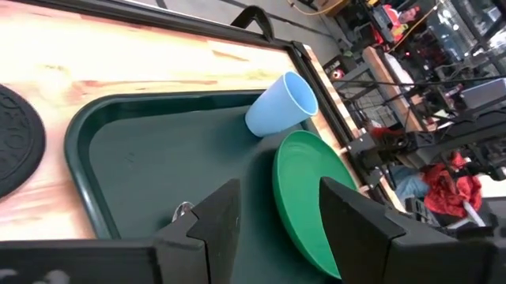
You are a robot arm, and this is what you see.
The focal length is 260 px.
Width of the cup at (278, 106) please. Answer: 6.8 centimetres
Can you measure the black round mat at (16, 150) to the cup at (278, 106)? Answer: approx 28.7 centimetres
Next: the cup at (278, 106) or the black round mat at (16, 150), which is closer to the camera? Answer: The black round mat is the nearer one.
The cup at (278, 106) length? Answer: I'd say 11.9 centimetres.
